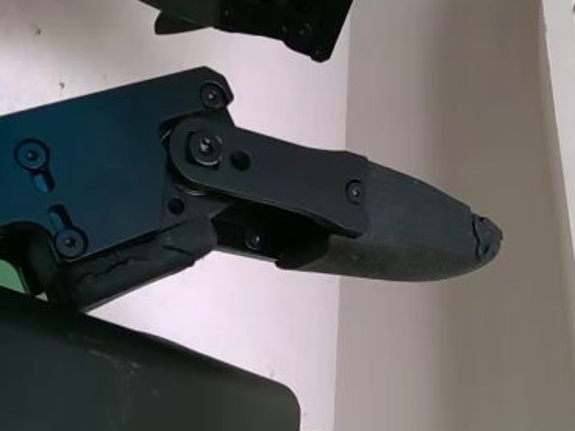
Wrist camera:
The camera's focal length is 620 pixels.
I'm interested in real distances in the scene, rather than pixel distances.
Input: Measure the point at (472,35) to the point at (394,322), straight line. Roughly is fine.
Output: About 56 cm, straight-line.
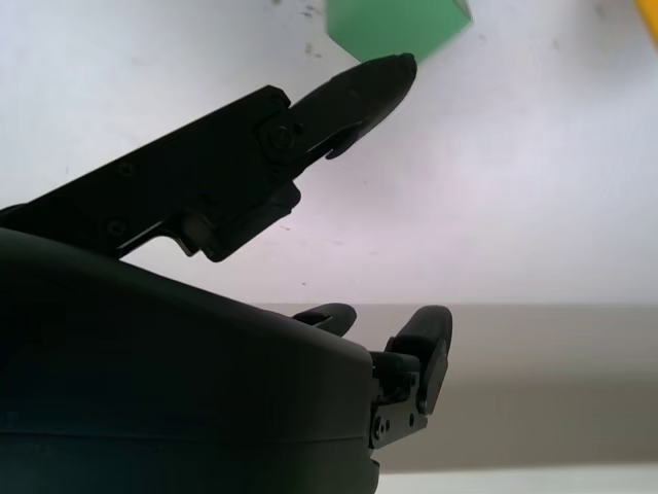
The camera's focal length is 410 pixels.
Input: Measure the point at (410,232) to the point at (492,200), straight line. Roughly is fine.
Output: About 10 cm, straight-line.
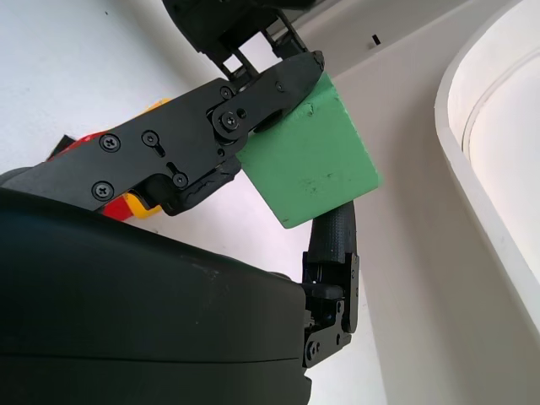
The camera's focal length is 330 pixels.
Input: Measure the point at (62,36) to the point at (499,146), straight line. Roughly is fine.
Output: About 115 cm, straight-line.
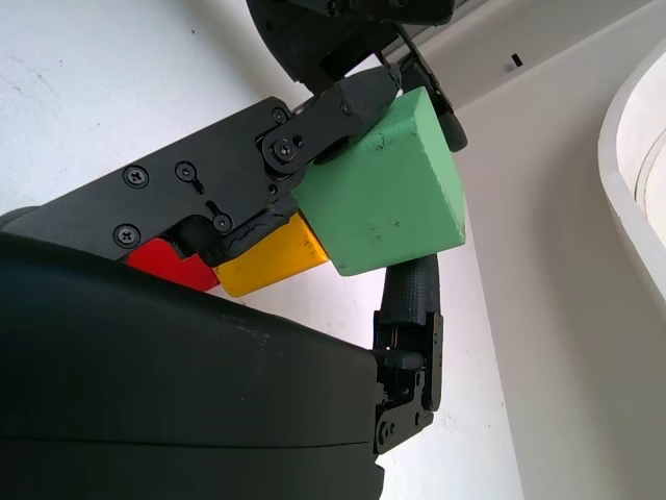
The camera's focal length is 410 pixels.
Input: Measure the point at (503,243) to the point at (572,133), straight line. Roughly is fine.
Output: About 40 cm, straight-line.
